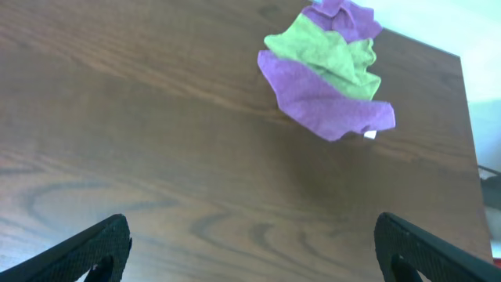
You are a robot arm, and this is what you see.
Compared with the fingertips, the cloth near [333, 114] sits off to the side by 146 millimetres right.
Only counting the approach direction, the cloth near [333, 114] is forward of the fingertip plane by 352 millimetres.
